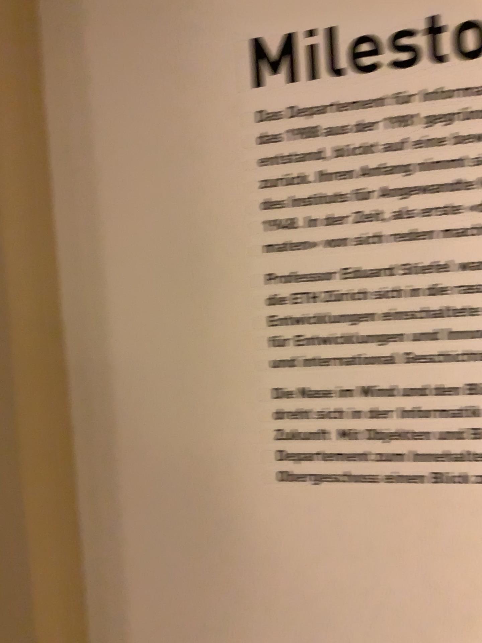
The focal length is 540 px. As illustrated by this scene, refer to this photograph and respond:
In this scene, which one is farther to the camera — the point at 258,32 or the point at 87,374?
the point at 87,374

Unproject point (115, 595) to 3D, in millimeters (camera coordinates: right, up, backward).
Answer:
(-210, -474, -909)

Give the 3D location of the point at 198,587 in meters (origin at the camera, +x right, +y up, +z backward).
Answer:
(-0.07, -0.45, -0.88)

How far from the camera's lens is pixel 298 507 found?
0.84 metres

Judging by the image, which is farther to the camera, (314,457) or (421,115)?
(314,457)

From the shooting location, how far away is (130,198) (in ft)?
2.83

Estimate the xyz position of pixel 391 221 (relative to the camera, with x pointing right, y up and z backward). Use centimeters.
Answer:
(22, 14, -79)

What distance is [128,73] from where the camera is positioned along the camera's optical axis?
33.6 inches

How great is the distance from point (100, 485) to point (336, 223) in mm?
574

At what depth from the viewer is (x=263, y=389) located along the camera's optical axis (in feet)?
2.76

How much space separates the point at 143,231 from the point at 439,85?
1.60 ft

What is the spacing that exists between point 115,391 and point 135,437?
0.08 m

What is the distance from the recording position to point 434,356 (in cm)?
82

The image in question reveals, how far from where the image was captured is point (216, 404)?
2.81 feet

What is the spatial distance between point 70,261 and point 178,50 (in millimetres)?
374

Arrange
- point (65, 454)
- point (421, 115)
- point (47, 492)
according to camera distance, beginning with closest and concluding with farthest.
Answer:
point (421, 115)
point (47, 492)
point (65, 454)

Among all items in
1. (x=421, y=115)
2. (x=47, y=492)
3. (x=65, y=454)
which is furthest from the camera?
(x=65, y=454)

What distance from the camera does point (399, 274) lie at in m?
0.81

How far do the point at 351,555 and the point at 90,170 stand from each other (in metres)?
0.73

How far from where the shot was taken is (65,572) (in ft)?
2.86

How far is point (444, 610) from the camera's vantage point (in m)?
0.80

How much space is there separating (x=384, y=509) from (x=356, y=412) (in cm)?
15
